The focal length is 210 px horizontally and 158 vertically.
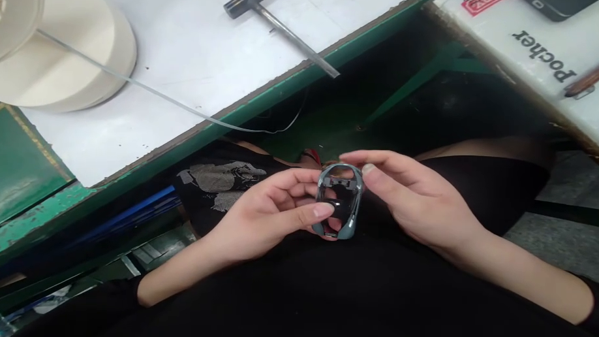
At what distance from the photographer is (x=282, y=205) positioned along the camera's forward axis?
0.787 feet

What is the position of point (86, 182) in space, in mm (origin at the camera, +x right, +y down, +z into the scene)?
(-303, 26, 286)

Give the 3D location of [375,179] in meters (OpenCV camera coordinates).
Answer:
(0.069, 0.013, 0.189)

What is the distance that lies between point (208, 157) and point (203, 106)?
219 millimetres

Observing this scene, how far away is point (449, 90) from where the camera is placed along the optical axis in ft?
3.240

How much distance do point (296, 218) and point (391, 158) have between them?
0.125 m

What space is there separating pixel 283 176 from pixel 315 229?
0.268 feet

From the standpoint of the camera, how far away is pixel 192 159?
45.6cm

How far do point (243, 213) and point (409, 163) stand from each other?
0.577 feet

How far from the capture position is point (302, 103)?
2.247 feet

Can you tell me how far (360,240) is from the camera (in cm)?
23.3

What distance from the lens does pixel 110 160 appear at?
282 mm

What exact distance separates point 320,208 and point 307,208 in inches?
0.51

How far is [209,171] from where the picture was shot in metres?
0.438

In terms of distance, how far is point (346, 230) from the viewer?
0.209m

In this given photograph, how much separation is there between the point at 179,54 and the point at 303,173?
0.891 feet

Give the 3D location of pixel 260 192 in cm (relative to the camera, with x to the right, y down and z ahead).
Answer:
(-4.1, 3.3, 21.5)

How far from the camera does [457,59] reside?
1.076 ft
